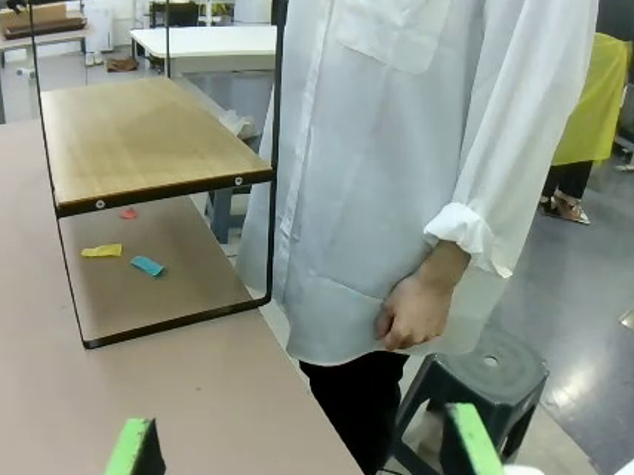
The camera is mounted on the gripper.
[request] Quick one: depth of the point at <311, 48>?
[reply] 59.9 centimetres
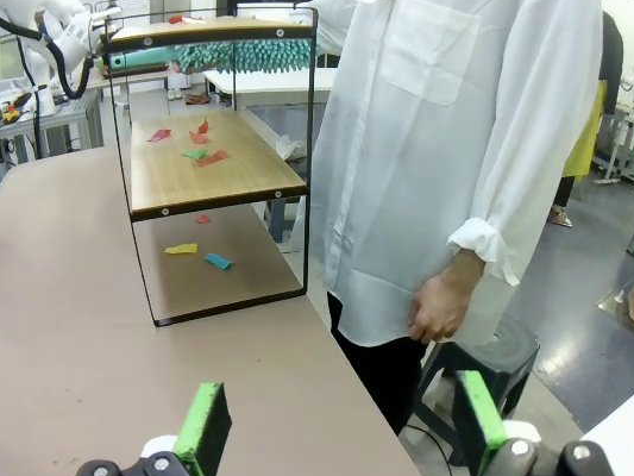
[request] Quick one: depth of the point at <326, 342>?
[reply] 50.7 centimetres
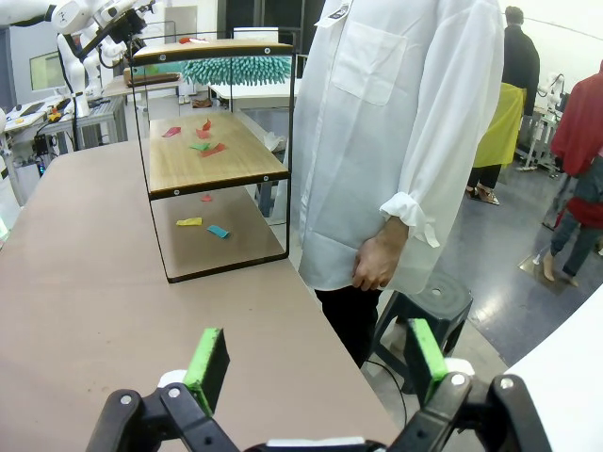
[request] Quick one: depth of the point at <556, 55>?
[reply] 356.3 centimetres
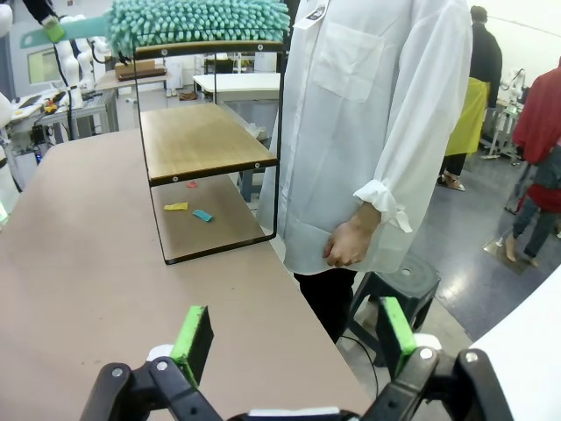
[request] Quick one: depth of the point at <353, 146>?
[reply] 58.7 centimetres
